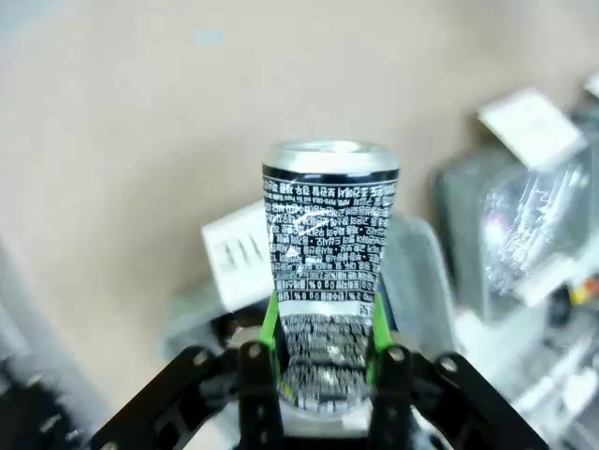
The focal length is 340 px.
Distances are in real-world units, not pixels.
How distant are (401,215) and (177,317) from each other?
0.283 meters

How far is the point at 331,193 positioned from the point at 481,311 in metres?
0.372

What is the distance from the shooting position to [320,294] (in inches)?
4.81

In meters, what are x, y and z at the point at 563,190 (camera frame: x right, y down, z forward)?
(0.445, -0.066, 0.447)

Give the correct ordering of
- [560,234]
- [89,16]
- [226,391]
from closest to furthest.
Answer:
[226,391]
[89,16]
[560,234]

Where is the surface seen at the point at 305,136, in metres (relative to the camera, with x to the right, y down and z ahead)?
(0.006, -0.098, 0.347)

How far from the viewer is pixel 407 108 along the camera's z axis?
368 mm

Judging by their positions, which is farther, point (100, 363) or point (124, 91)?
point (100, 363)

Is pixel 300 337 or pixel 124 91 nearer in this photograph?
pixel 300 337

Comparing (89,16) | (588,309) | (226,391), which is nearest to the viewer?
(226,391)

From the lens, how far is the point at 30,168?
273 millimetres

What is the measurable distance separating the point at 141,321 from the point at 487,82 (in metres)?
0.537

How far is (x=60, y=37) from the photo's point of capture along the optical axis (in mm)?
243

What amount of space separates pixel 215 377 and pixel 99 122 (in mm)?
294

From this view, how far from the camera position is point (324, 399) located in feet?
0.421

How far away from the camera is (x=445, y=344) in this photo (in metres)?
0.368

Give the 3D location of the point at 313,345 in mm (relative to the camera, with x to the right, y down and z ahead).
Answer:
(5, 45, 127)

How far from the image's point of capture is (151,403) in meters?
0.084

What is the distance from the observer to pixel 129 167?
0.307 meters

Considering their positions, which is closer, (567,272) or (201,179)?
(201,179)

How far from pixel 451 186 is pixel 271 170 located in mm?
315

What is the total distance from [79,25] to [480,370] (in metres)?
1.079

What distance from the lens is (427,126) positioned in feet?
1.253
